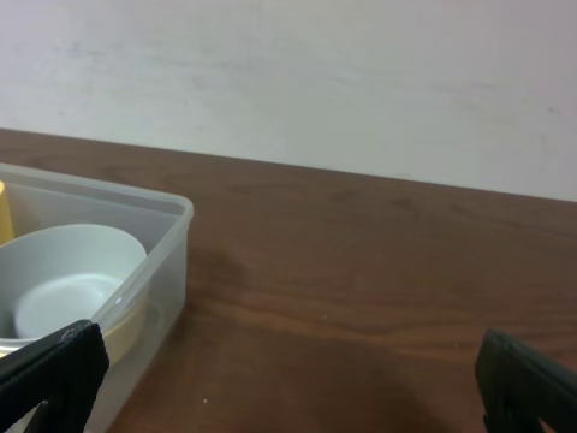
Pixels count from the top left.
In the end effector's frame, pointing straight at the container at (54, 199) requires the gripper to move down.
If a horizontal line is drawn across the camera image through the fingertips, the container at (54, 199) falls above it.
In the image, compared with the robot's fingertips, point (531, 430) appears lower.
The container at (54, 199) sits 11.8 in from the gripper's fingertips.
